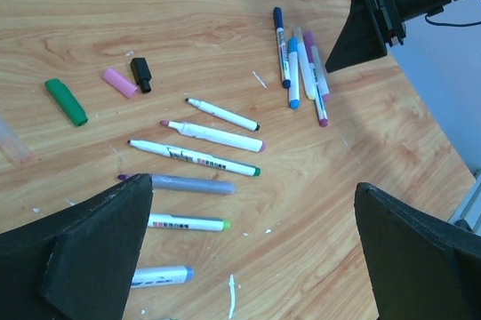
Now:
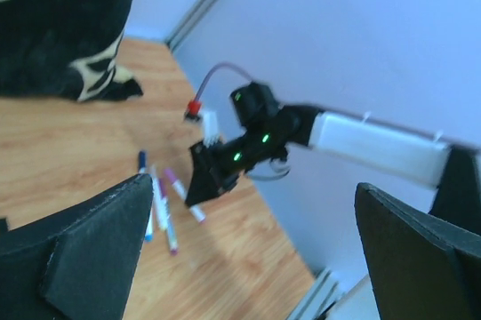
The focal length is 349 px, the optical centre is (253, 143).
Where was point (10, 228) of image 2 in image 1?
[149, 74]
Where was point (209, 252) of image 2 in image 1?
[361, 131]
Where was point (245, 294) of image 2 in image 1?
[405, 184]
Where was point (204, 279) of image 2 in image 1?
[360, 160]
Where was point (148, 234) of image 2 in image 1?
[296, 101]
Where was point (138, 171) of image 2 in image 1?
[275, 30]
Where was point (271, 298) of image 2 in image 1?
[432, 192]
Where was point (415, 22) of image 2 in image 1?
out of view
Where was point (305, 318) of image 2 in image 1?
[470, 219]
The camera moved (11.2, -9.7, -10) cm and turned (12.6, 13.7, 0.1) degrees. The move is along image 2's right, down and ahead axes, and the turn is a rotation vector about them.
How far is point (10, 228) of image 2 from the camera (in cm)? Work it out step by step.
Same point in image 1: (149, 74)
Lens distortion: small
Corrected for the turn = (149, 74) rotated by (-12.6, -13.7, -0.1) degrees = (52, 149)
Disparity in y = 149 - 228 = -79 px
Pixels from centre = 149 - 143 = 6 px
Depth = (focal length · move down - pixels from centre · move ahead) / disparity = (349 · (-9.7) - 6 · (-10)) / (-79) = (-3385.3 - (-60)) / (-79) = -3325.3 / (-79) = 42.1 cm
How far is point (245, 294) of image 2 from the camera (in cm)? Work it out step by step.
Same point in image 1: (405, 184)
Lens distortion: small
Corrected for the turn = (405, 184) rotated by (-12.6, -13.7, -0.1) degrees = (318, 259)
Disparity in x = 318 - 245 = 73 px
Pixels from centre = 318 - 253 = 65 px
Depth = (focal length · move right - pixels from centre · move ahead) / disparity = (349 · 11.2 - 65 · (-10)) / 73 = (3908.8 - (-650)) / 73 = 4558.8 / 73 = 62.4 cm
